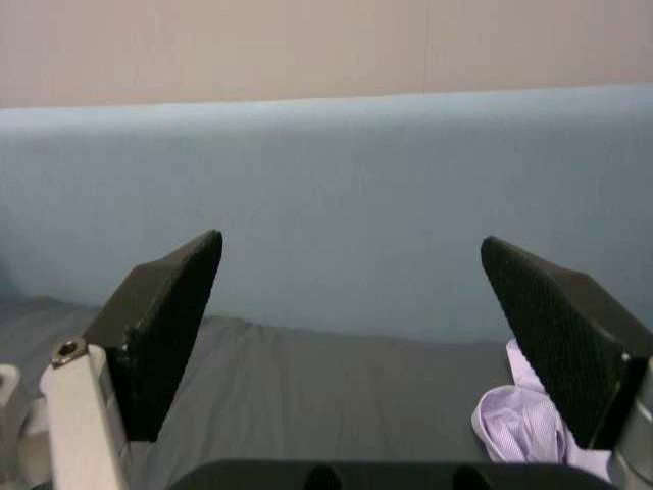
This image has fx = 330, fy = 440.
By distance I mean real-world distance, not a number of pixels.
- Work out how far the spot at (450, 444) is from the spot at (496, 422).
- 0.066 m.
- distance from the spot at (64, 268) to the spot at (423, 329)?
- 0.915 m.
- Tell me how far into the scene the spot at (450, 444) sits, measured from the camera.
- 0.462 m.
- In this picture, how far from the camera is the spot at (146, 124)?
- 0.726 m.
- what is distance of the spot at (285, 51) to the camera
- 0.758 m.
